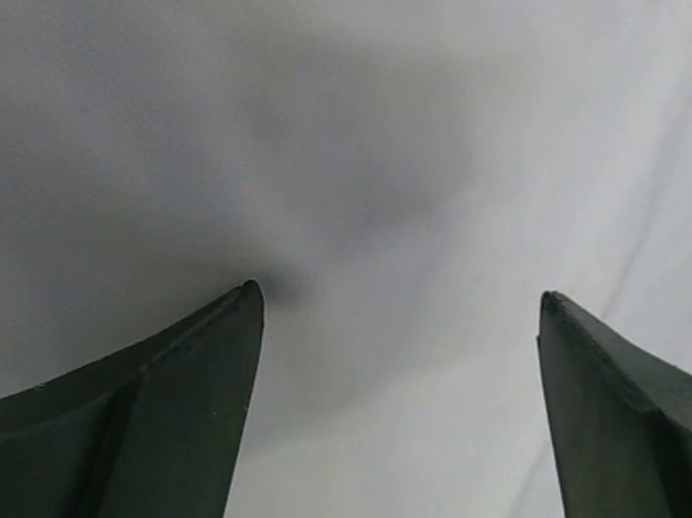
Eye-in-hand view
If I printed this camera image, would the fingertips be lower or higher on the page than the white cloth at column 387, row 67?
lower
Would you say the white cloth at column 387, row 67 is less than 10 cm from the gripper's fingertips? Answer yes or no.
yes
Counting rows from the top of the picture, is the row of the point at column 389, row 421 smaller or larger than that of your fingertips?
larger
